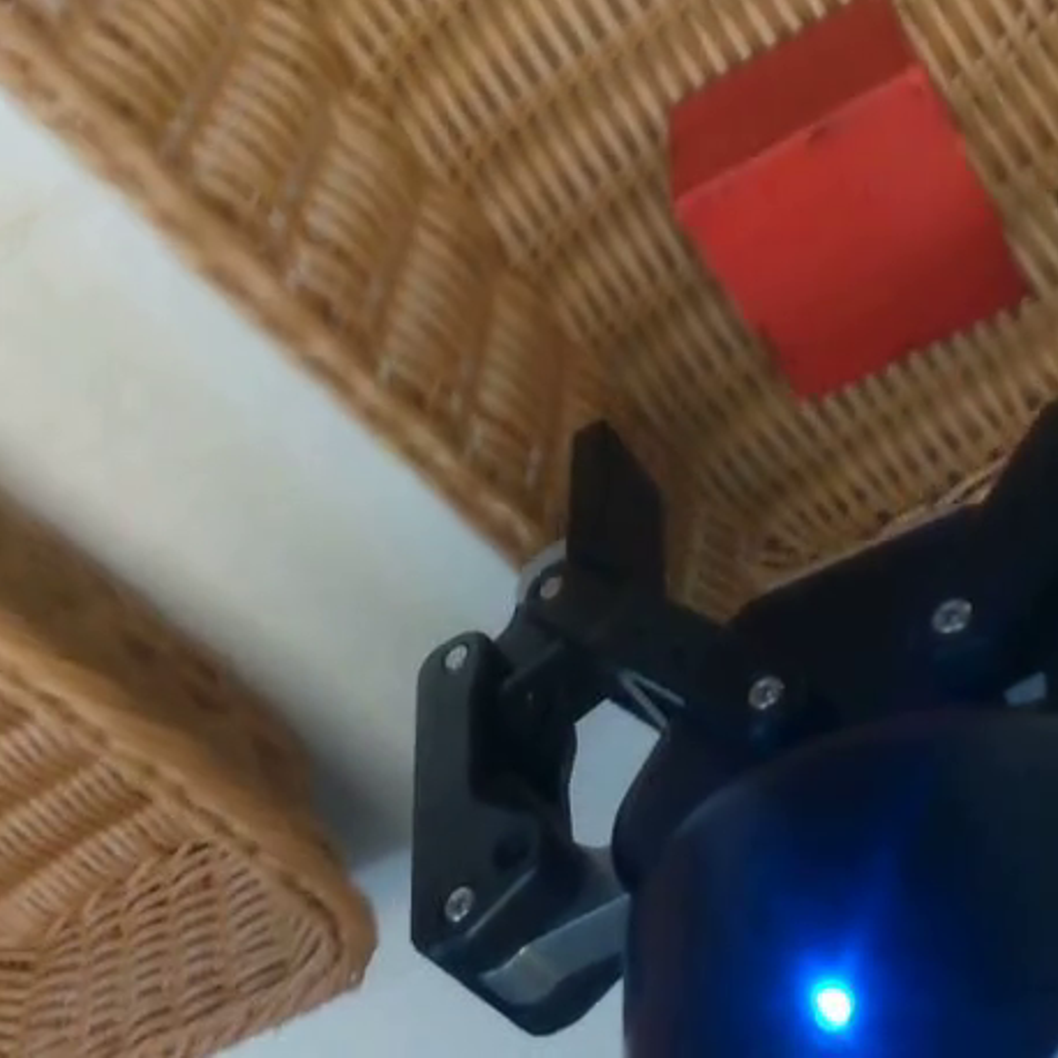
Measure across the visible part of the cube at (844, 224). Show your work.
Physical size ≈ 6.7 cm
Opposite edges: (754, 56), (911, 349)
Size in pixels = √((911 - 754)² + (349 - 56)²) = 332 px
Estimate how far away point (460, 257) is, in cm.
30.0
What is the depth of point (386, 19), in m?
0.286
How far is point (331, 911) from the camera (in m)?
0.371
